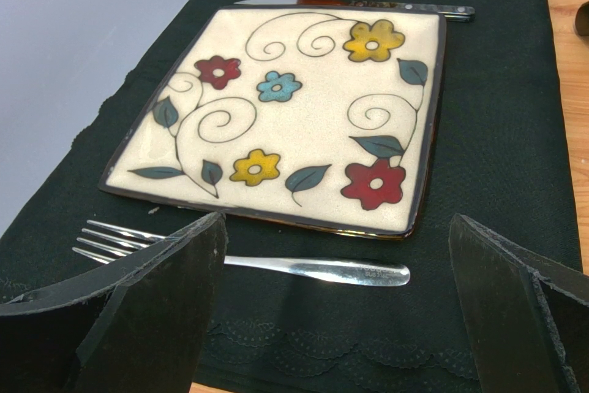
### How far is the plate at (281, 117) in front of your fingers, counting only the gripper's forward direction?
Approximately 0.139 m.

### State whether the plate at (281, 117) appears left or right of the gripper.
Left.

